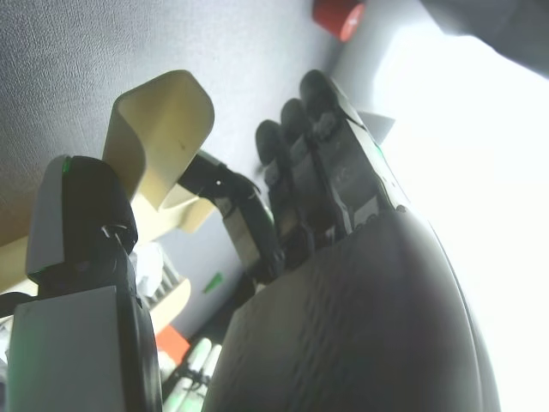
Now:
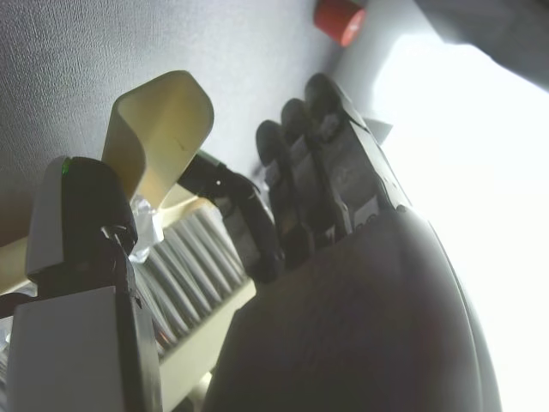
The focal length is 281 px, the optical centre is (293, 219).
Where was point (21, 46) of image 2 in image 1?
[22, 53]
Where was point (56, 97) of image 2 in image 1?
[57, 101]
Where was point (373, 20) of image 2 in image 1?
[373, 13]
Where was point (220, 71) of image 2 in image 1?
[219, 70]
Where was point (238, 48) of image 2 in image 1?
[235, 47]
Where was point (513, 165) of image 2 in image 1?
[518, 157]
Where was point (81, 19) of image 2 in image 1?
[79, 24]
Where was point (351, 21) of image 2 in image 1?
[349, 15]
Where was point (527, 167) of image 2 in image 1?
[533, 159]
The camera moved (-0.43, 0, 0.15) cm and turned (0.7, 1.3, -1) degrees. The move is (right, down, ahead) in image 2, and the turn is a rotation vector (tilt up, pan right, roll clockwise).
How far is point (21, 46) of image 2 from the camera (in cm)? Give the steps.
Match in image 1: (22, 53)
Lens distortion: too large to triangulate
Depth: about 9.9 cm
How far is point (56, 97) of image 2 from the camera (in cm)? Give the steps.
Match in image 1: (57, 101)
Lens distortion: small
With the camera's turn undone = (57, 101) rotated by (-0.7, -1.3, 1) degrees = (49, 99)
Parallax in x = 49 - 56 = -7 px, too small to triangulate
Depth: about 12.1 cm
